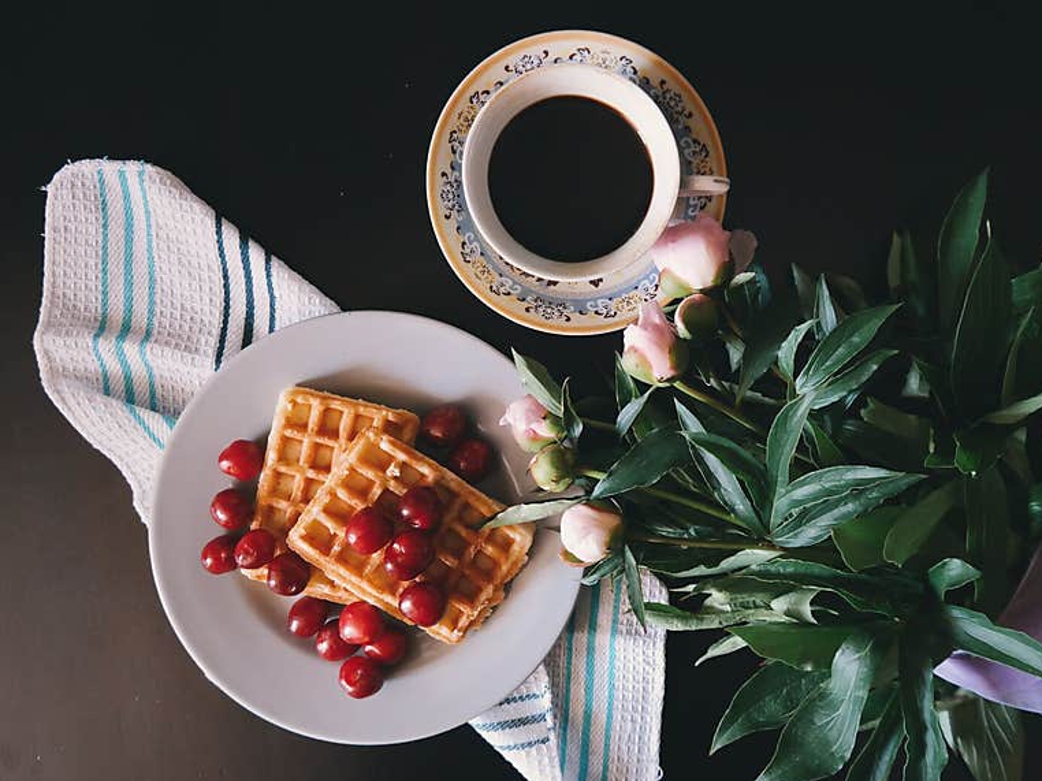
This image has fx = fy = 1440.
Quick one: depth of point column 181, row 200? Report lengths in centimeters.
71.9 cm.

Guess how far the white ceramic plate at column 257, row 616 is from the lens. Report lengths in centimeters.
Around 71.2 cm.

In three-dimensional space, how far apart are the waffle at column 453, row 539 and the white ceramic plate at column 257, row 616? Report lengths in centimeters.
About 10.5 cm, straight-line.

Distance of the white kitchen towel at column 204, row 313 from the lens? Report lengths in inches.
Approximately 28.9 in.

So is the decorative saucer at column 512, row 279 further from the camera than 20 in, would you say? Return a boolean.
True

